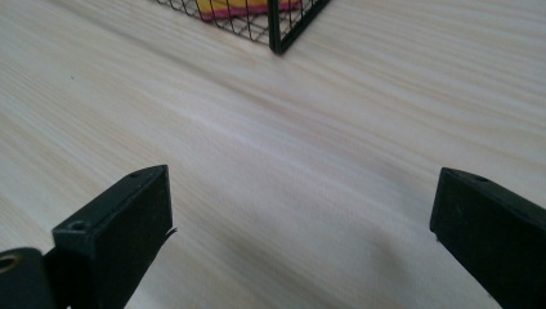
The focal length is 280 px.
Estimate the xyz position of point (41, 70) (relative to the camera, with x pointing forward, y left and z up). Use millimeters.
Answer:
(175, 146, 53)

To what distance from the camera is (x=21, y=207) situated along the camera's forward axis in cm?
13.2

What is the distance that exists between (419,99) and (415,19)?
0.219ft

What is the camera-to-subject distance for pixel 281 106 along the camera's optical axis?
153mm

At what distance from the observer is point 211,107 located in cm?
15.5

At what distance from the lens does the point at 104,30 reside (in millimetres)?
190

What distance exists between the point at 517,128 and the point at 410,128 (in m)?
0.053

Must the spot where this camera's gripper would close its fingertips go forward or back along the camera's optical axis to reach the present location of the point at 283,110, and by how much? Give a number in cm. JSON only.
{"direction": "forward", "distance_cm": 3.9}

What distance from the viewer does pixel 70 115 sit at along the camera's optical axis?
15.7 centimetres

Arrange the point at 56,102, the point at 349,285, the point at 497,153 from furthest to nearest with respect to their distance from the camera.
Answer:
the point at 56,102 > the point at 497,153 > the point at 349,285

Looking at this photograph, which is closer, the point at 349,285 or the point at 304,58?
the point at 349,285

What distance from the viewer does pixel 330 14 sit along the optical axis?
187mm

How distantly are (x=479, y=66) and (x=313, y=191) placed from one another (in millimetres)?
124

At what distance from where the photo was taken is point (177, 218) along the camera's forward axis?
4.98 inches

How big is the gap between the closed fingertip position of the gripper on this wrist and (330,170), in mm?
29

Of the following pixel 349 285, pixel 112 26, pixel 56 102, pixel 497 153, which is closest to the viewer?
pixel 349 285

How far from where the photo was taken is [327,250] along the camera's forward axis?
0.117 metres

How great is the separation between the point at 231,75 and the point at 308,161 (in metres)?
0.071

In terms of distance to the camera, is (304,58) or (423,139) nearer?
(423,139)

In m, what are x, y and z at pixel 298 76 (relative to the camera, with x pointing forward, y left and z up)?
(0.162, -0.015, 0.045)

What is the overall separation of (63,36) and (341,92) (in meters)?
0.190

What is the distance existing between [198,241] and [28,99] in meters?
0.139

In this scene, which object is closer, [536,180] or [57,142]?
[536,180]

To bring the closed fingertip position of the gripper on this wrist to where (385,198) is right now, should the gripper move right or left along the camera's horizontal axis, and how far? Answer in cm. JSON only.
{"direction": "right", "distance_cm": 4.2}

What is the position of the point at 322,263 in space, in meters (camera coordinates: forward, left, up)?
(0.115, -0.021, -0.045)

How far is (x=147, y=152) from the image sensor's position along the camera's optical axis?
14.3 cm

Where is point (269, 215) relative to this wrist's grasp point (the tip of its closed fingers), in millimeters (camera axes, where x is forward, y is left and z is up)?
(13, 10, -21)
